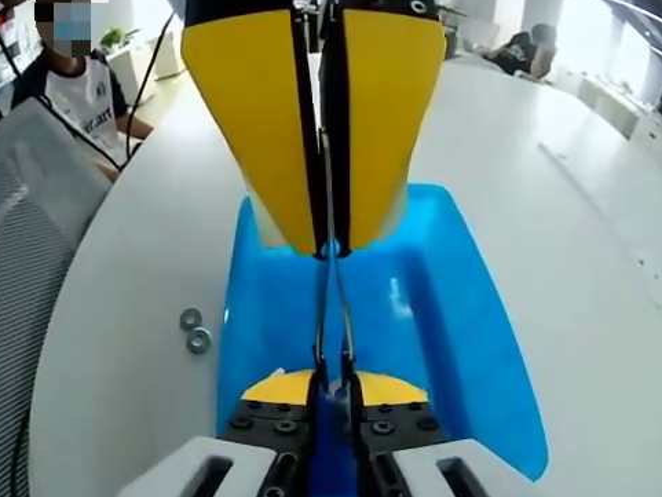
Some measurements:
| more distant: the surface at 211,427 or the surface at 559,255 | The surface at 559,255. |
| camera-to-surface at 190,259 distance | 19.4 centimeters. |
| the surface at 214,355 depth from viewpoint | 15.0 centimeters. |
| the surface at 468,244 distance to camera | 13.8 centimeters. |
